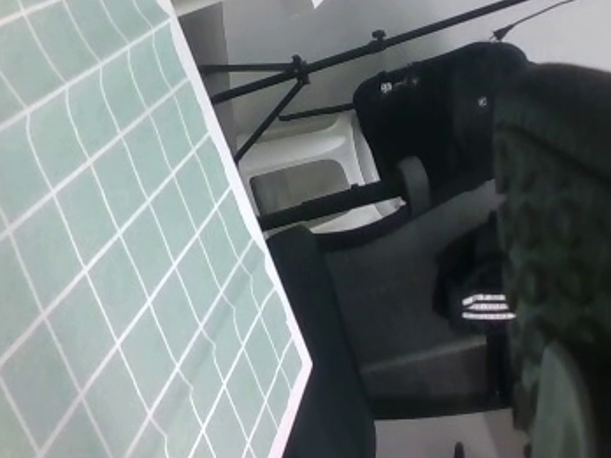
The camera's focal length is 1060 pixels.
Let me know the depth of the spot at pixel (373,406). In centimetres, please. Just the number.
202.2

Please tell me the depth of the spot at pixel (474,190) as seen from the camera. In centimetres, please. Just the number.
185.3

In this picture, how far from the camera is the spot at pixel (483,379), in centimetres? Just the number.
196.6

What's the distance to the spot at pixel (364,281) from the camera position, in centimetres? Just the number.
194.0

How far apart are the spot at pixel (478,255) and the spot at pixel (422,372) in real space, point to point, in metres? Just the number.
0.296

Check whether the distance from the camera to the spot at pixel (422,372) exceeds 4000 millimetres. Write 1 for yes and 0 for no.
0

